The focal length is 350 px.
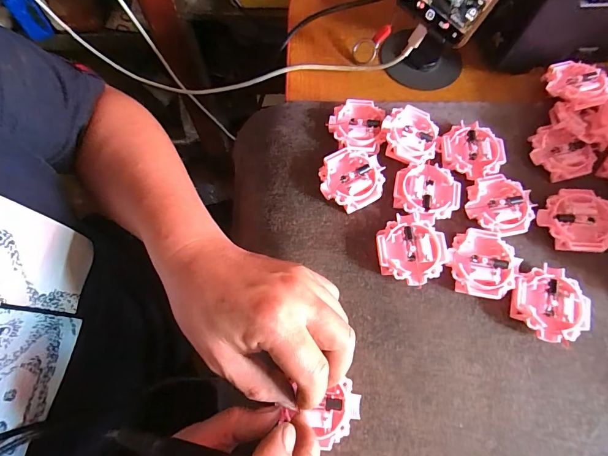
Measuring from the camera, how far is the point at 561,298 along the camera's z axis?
10.22 inches

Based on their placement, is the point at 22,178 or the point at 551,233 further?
the point at 551,233

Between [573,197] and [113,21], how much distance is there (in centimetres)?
69.2

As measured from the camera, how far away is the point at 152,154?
11.33 inches

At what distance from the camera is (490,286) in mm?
263

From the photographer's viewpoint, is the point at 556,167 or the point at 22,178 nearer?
the point at 22,178

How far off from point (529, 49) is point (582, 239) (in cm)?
18.7

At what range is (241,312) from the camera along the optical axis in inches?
7.73

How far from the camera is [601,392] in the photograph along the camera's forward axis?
252mm

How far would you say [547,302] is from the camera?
0.853ft

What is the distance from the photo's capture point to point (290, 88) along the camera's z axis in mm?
354

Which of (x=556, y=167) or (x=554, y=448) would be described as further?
(x=556, y=167)

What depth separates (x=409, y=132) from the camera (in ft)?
1.000

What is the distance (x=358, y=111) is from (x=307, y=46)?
0.360 feet

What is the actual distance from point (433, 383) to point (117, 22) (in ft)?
2.286

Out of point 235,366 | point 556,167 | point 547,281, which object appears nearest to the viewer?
point 235,366

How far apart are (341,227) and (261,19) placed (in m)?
0.343

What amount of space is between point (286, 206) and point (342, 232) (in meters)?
0.052

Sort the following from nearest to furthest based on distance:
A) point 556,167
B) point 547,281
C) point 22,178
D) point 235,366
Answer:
1. point 235,366
2. point 22,178
3. point 547,281
4. point 556,167

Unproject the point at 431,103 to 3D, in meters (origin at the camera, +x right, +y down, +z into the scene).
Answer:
(0.122, -0.119, 0.338)

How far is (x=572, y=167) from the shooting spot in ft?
0.998

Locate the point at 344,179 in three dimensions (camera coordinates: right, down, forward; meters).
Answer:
(0.033, -0.040, 0.291)

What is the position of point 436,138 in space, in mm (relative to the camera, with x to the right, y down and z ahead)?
(117, -79, 311)
